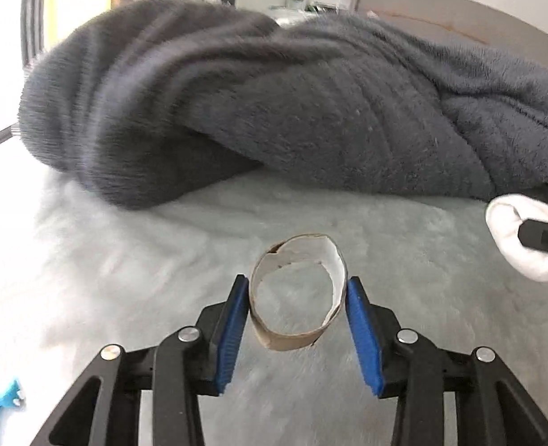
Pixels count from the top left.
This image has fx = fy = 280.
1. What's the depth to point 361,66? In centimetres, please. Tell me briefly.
The estimated depth of point 361,66 from the camera is 25.7cm.
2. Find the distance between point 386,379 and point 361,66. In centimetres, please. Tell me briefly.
A string stretched from point 386,379 to point 361,66 would measure 29.8cm.
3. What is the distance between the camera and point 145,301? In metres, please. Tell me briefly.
The z-distance from the camera to point 145,301 is 0.156m.
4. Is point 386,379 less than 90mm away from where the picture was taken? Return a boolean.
true
